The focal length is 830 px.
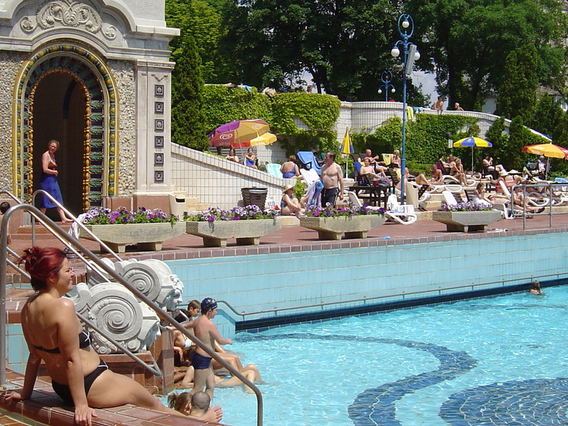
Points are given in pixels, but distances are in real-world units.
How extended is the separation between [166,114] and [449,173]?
1333 cm

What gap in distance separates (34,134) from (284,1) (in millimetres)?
25083

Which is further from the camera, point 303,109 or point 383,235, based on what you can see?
point 303,109

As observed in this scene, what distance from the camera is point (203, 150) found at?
29820mm

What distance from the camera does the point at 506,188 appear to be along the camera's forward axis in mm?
27090

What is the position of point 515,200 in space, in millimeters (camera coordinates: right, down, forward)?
(7124, -391, 26010)

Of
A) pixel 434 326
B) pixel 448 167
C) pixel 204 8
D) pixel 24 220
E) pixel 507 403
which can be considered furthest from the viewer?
pixel 204 8

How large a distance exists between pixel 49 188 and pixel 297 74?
103ft

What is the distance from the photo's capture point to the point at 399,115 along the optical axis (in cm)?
3874

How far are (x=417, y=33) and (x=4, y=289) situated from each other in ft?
143

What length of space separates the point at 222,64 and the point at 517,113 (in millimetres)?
17933

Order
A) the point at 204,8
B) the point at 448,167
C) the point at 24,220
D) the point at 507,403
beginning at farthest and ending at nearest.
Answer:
1. the point at 204,8
2. the point at 448,167
3. the point at 24,220
4. the point at 507,403

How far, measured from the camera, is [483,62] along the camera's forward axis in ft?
161

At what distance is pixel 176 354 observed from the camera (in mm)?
10228

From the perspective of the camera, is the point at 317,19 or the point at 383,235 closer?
the point at 383,235

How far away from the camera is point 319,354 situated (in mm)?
11678

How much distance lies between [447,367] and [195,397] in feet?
16.5

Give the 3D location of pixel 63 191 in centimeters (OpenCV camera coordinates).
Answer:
(-553, -53, 2060)

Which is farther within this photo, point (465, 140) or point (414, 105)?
point (414, 105)

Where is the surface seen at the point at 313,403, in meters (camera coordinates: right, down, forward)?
(0.33, 2.14, 9.48)

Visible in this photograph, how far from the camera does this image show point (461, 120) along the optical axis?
41263mm

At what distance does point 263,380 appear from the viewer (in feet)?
34.1

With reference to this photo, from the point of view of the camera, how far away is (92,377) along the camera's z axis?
504cm
